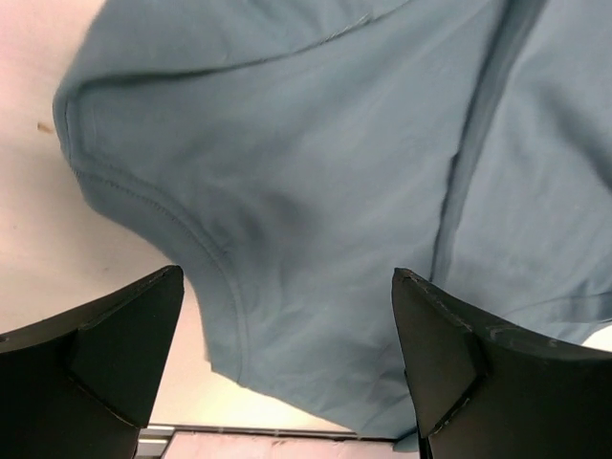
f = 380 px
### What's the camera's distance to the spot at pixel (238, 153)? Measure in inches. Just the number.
7.4

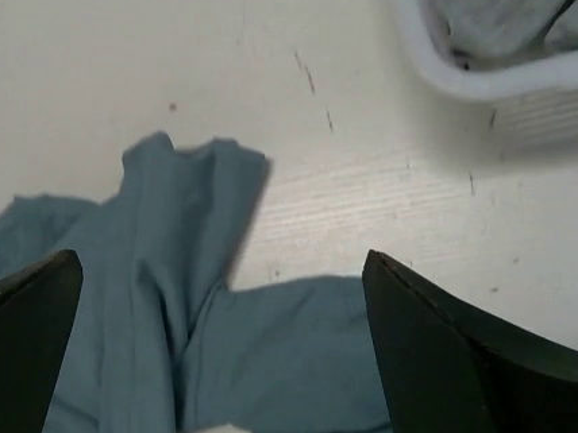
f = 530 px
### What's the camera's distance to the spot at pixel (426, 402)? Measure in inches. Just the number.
4.1

